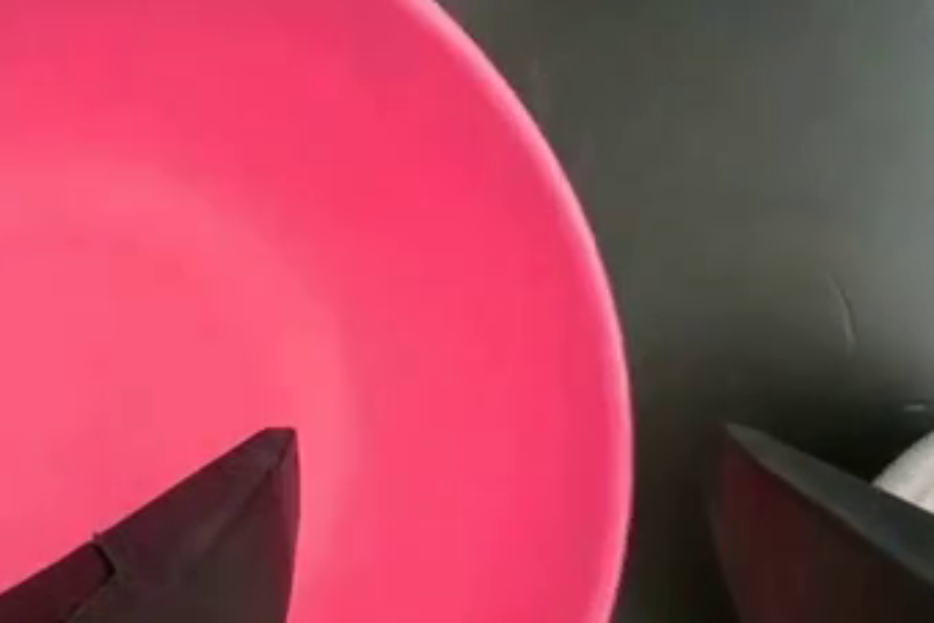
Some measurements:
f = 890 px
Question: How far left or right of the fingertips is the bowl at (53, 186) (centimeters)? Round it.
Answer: 7 left

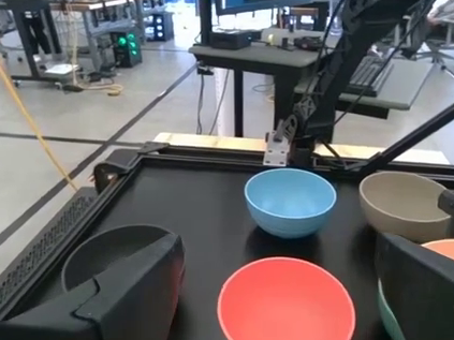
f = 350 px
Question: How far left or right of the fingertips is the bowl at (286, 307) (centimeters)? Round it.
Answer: 4 right

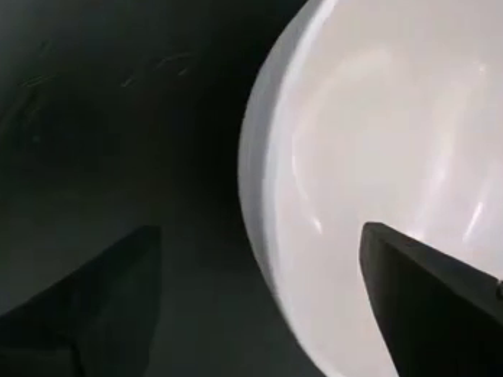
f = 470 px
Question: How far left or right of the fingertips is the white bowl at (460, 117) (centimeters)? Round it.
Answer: 9 right

